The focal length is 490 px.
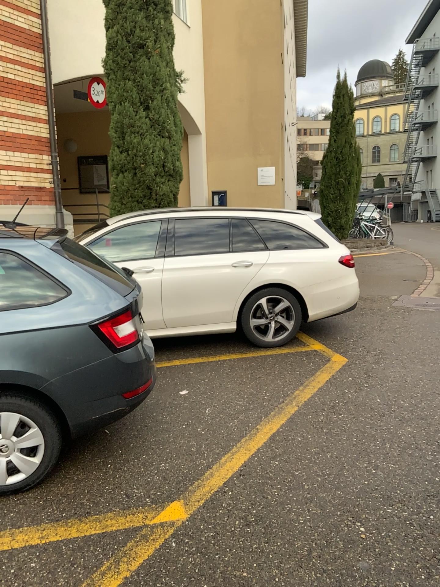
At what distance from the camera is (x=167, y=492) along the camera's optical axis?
8.73ft

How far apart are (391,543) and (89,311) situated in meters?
1.91

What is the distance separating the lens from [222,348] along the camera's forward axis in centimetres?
500

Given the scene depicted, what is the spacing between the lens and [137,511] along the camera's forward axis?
2.50 m

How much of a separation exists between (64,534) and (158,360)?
8.07 ft

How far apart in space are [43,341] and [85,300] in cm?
32

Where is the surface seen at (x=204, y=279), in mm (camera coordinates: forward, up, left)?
(4898, 73, 151)

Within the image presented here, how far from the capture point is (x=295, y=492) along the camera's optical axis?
264cm

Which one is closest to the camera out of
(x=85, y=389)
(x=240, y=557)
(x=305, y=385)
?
(x=240, y=557)

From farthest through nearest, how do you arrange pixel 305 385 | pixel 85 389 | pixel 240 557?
pixel 305 385 → pixel 85 389 → pixel 240 557

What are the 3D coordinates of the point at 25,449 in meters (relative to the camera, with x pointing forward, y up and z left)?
(2.69, -0.89, 1.07)

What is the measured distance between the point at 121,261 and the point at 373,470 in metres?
2.98

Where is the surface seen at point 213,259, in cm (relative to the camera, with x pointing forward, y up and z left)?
(497, 28, 6)

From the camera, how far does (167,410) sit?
3703mm

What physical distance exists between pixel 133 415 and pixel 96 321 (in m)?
1.12

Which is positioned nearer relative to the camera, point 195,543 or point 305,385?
point 195,543

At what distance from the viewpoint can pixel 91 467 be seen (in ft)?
9.59

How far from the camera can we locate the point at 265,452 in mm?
3078

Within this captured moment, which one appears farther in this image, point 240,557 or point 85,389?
point 85,389

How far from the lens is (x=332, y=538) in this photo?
229 centimetres

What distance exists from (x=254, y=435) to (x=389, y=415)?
1.01 meters

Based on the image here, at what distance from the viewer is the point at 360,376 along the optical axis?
4.26m
